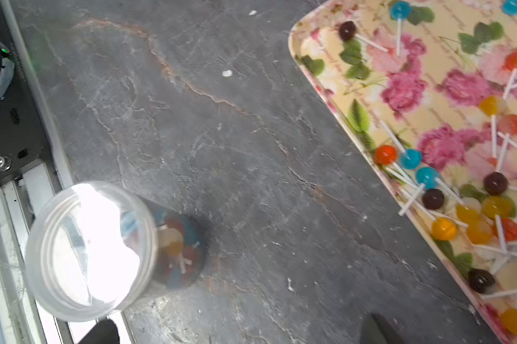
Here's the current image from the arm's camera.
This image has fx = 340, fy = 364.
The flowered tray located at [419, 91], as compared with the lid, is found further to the right in the image.
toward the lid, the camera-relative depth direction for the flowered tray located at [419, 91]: closer
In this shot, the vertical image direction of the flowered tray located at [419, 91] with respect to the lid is up.
